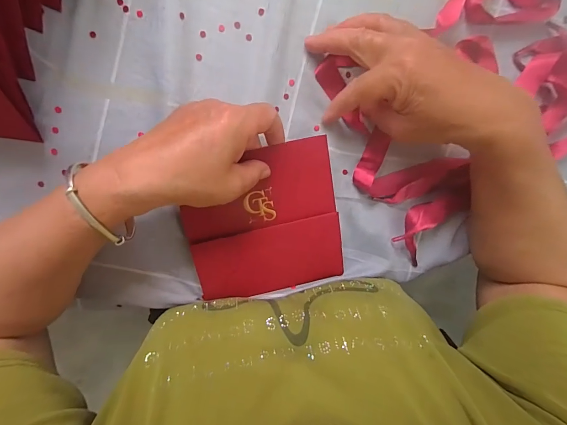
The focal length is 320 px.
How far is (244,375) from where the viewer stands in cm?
23.4

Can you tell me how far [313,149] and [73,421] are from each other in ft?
0.89

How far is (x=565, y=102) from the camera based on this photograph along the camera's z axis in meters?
0.34

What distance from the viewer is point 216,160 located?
21.2cm

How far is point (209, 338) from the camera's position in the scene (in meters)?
0.26

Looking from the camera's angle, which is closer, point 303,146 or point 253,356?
point 253,356

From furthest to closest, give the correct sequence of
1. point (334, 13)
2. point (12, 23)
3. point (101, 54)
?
point (334, 13) > point (101, 54) > point (12, 23)

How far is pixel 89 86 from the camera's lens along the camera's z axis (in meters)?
0.27

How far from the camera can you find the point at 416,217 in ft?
1.05

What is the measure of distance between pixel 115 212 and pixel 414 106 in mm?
220

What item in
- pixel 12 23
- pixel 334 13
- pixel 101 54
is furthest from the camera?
pixel 334 13

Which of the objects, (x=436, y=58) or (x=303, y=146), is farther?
(x=303, y=146)

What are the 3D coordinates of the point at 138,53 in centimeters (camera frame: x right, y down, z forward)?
(-12.4, -13.6, 27.2)

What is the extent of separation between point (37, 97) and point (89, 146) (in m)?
0.06

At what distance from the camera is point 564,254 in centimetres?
28.8

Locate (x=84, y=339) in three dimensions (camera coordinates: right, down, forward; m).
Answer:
(-0.680, 0.434, 1.058)

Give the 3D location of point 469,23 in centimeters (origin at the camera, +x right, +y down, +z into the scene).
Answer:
(17.4, -17.8, 31.8)

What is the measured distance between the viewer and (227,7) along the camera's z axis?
28.3cm

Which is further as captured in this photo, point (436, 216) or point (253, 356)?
point (436, 216)

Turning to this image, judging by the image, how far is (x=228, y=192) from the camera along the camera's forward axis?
0.744ft

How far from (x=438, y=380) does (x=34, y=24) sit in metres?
0.40

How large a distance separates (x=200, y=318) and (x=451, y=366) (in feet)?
0.65

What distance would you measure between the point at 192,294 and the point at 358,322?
153 mm
